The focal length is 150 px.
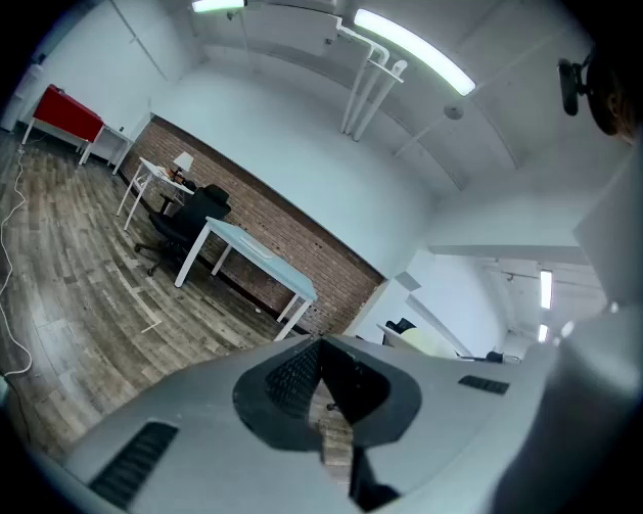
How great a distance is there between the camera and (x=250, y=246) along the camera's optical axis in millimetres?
1352

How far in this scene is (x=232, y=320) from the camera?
1.47m

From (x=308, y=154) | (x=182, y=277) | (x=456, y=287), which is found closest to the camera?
(x=182, y=277)

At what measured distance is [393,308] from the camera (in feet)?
7.14

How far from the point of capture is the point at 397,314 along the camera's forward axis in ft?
7.19

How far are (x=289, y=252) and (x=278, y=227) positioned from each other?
39.3 cm

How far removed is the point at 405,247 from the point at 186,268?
9.262 feet

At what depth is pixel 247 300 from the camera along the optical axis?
6.735 ft

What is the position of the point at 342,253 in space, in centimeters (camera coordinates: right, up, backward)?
(31.5, 4.5, -224.5)

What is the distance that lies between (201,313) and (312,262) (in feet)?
4.86

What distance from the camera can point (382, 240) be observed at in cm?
217.6

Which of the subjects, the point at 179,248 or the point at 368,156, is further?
the point at 368,156

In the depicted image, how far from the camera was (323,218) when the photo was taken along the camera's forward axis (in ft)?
6.68

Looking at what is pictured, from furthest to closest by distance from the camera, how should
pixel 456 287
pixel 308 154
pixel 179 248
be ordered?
1. pixel 456 287
2. pixel 308 154
3. pixel 179 248

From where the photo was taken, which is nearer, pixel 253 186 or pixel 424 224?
pixel 253 186

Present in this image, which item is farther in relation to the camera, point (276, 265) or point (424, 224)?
point (424, 224)

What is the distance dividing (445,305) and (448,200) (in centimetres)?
177.9

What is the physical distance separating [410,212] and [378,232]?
692 mm

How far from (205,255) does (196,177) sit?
4.153ft

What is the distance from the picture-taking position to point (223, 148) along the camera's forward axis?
1777 mm

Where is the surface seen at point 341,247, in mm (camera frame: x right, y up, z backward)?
(299, 135, -2238)

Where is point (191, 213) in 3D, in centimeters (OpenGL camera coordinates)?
(-160.4, 54.5, -154.3)

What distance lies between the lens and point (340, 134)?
6.557 feet
